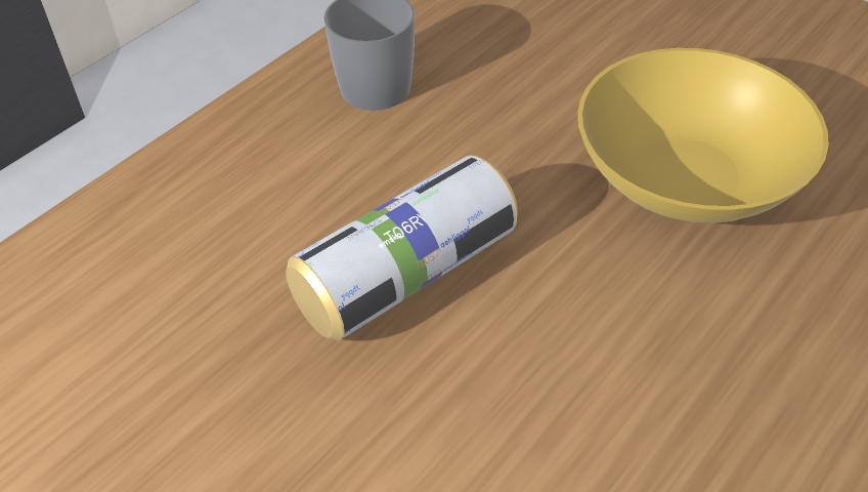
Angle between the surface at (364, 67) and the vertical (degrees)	3
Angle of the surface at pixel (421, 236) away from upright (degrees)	52
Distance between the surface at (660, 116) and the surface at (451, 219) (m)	0.194
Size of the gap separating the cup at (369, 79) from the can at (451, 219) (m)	0.102
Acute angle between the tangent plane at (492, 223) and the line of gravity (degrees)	15
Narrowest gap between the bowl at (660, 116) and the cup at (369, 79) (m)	0.124
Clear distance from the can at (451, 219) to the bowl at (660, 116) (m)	0.054
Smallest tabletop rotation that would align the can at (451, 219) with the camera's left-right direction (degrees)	39
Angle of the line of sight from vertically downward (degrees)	42
